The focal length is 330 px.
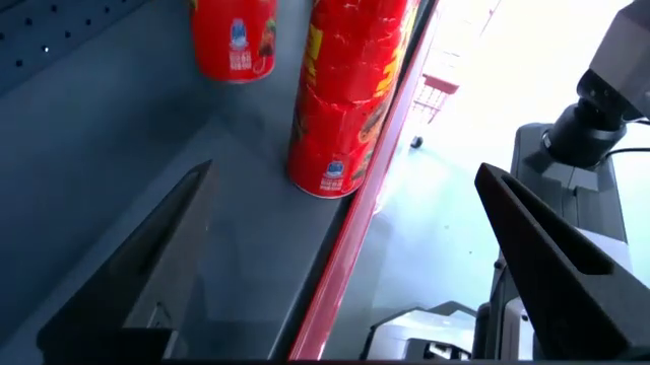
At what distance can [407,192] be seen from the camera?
1448 mm

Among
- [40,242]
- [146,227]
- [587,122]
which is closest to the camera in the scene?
[146,227]

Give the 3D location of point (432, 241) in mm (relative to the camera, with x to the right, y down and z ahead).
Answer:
(436, 207, 1324)

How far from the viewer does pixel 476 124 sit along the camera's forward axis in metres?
1.767

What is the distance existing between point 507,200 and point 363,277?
3.690ft

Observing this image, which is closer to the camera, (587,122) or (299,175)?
(299,175)

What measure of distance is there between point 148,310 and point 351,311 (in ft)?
3.659

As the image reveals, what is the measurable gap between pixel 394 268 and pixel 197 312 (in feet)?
3.602

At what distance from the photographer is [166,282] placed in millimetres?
81

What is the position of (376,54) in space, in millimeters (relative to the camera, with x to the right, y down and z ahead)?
(27, -67, 163)

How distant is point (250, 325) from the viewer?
8.03 inches

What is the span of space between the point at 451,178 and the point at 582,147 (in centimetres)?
107.8

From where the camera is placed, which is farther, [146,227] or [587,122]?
[587,122]

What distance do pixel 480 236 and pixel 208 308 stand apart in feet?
4.504

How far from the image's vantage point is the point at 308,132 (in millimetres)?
216

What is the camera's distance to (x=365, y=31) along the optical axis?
0.504 ft

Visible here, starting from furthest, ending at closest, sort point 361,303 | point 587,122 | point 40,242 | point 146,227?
point 361,303
point 587,122
point 40,242
point 146,227

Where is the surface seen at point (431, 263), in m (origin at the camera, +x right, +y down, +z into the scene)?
(0.413, 0.279, 1.267)

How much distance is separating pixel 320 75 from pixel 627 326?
0.518 feet

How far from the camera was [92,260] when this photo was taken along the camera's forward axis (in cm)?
21.5

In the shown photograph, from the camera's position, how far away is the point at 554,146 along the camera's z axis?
1.676 ft

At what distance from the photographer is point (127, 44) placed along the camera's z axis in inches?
12.87
